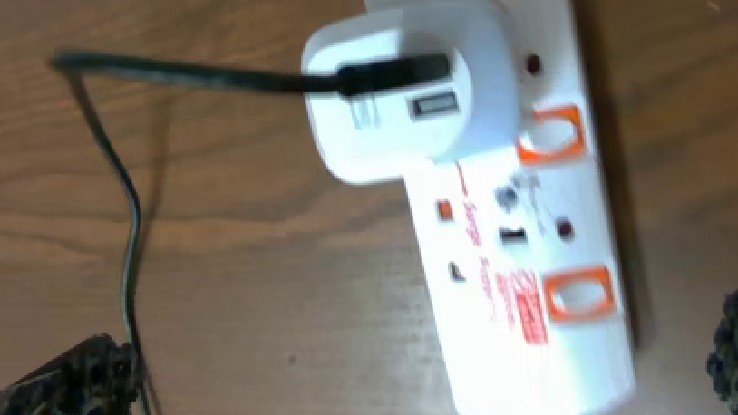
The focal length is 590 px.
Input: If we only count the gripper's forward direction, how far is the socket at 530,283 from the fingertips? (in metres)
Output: 0.090 m.
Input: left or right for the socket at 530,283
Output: Right.
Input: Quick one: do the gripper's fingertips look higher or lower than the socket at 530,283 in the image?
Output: Lower.
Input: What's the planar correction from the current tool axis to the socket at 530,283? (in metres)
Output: 0.044 m to the right, 0.052 m down.
